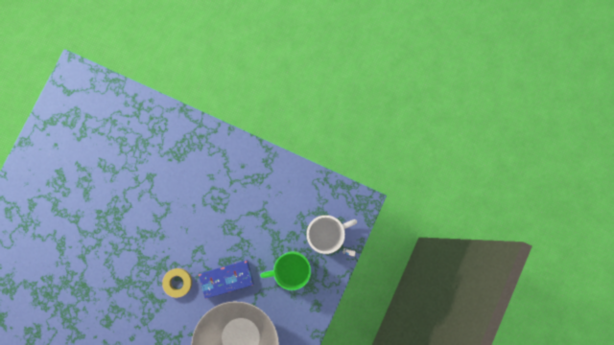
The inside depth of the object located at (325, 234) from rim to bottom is 8.2 centimeters.
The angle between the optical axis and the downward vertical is 6°.
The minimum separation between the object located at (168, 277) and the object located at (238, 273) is 2.1 centimeters.
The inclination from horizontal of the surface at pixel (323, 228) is 0°.
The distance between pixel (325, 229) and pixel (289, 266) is 11.5 centimeters.
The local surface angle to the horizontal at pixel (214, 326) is 56°.
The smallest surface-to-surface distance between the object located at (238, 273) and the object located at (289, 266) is 2.6 centimeters.
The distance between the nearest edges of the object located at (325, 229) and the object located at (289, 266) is 2.6 centimeters.
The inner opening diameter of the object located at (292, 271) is 7.3 centimeters.
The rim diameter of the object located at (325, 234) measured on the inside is 7.1 centimeters.
